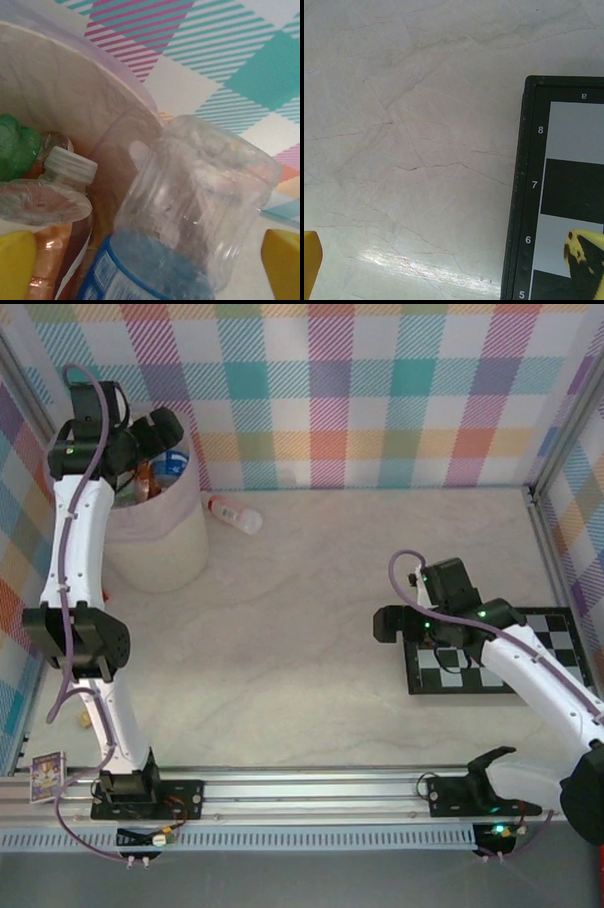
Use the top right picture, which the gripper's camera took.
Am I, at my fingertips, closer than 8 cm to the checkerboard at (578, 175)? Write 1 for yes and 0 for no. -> 0
